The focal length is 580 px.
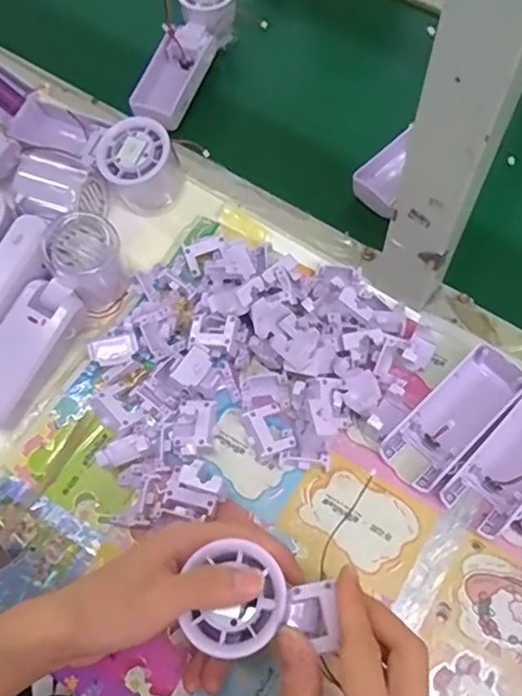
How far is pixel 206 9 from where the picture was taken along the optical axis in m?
0.57

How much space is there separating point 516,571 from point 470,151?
0.851 feet

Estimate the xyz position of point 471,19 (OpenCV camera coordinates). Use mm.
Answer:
(91, -141, 259)

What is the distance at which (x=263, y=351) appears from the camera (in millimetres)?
419

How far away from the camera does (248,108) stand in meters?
0.76

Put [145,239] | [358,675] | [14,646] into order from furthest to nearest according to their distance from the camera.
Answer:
[145,239], [14,646], [358,675]

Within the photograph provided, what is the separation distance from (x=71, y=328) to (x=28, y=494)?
12.3cm

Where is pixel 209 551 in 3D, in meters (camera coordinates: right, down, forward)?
(-0.028, 0.112, 0.315)

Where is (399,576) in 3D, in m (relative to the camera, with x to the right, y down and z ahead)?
(0.090, 0.149, 0.370)

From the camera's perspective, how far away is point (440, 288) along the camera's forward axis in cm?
46.7

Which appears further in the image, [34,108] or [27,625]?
[34,108]

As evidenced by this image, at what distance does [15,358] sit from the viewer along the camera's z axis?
41.9cm

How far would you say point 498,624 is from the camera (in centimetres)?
35.6

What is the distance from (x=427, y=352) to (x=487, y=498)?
0.11 metres

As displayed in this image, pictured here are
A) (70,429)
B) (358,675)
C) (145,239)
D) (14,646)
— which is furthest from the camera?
(145,239)

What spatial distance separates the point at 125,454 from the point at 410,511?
19.9 cm

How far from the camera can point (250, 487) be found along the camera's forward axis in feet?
1.31

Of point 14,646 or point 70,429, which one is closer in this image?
point 14,646

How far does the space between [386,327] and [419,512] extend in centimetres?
13.2

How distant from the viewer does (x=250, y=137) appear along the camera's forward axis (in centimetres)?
78.6

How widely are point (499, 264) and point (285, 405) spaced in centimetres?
48.5

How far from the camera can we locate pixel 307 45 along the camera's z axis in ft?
2.39

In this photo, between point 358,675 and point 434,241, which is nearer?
point 358,675
